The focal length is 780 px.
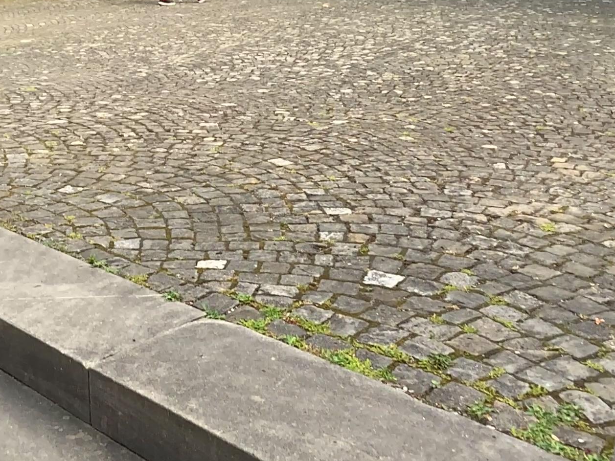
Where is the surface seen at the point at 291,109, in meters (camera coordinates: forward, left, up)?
(4.47, 0.09, 0.70)

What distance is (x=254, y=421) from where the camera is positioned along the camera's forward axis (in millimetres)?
1447

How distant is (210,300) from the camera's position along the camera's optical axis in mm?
2005

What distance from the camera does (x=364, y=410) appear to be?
1.50 metres

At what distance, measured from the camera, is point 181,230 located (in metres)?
2.54

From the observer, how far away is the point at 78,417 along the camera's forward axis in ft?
5.54

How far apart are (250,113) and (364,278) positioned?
2344 mm

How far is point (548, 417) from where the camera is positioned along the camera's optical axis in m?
1.52

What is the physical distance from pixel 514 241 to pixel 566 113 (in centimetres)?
249

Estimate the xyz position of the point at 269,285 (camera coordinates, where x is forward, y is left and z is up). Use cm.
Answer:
(213, 10, -15)

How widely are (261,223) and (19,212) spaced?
2.76 feet

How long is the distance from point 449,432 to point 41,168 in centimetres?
234

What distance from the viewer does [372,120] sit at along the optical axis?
14.1 ft

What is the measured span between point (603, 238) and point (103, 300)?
5.36ft

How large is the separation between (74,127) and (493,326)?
276 centimetres

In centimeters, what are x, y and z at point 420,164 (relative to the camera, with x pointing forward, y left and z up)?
(350, -50, 29)

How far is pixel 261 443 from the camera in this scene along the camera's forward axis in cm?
138

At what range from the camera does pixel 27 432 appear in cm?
163
